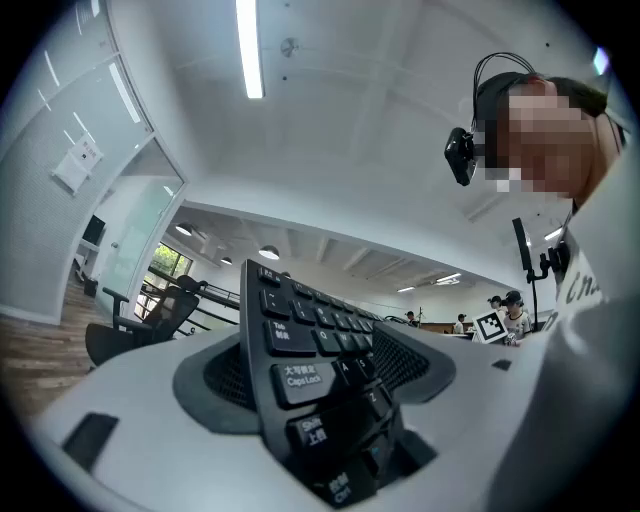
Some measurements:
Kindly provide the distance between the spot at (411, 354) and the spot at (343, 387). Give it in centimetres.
Approx. 4.5 cm.
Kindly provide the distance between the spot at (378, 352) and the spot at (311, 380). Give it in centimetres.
Approx. 5.6 cm.
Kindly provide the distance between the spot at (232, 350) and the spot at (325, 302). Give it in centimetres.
Approx. 8.1 cm.
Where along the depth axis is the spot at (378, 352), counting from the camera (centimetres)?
Approx. 9.5 cm.
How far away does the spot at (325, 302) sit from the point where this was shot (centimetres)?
Approx. 12.7 cm.
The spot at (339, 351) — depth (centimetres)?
Approx. 9.6 cm.
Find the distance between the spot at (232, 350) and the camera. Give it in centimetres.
Approx. 6.8 cm.
